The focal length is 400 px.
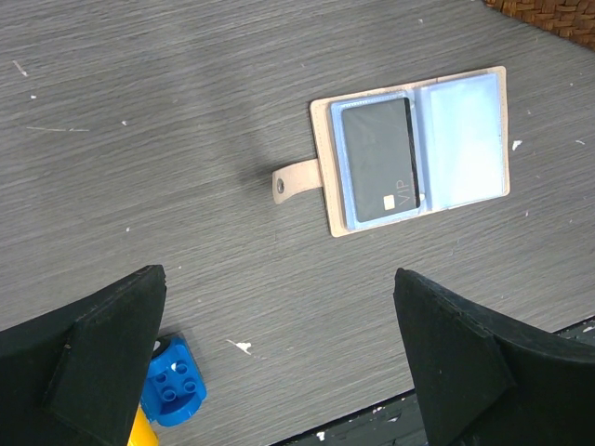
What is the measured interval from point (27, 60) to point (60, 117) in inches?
1.48

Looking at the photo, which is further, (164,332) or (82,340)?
(164,332)

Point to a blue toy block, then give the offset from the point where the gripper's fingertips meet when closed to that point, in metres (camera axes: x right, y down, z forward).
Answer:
(172,390), offset (-0.083, 0.103, 0.137)

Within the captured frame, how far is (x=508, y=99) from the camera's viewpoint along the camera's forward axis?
332mm

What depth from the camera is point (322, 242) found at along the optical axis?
317 millimetres

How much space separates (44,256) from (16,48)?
134mm

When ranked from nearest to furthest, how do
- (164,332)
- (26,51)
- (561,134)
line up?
(26,51)
(164,332)
(561,134)

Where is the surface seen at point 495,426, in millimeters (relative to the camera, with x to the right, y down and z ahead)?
(39, 40, 80)

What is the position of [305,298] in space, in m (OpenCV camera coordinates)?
(0.006, 0.061, 0.324)

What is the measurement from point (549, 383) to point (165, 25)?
27.8 cm

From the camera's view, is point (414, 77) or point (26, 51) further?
point (414, 77)

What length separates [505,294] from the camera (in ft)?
1.219

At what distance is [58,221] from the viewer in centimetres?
26.7

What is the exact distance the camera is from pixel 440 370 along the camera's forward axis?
10.7 cm

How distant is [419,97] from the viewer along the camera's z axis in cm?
30.3

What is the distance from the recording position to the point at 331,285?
0.327 meters

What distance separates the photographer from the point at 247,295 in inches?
12.26

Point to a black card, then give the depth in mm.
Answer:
(379, 158), 303 mm

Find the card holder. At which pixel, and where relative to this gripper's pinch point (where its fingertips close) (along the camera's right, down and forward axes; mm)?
(412, 153), offset (95, -72, 160)

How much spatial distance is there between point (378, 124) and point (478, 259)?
15.6cm
